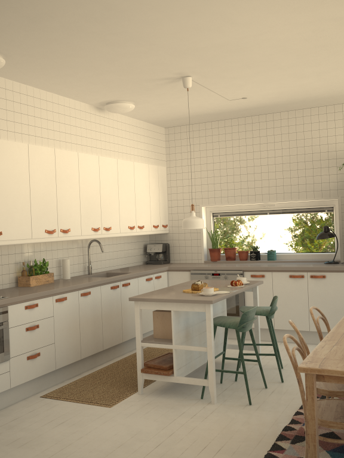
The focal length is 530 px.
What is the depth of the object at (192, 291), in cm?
489.9
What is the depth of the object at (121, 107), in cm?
607.2
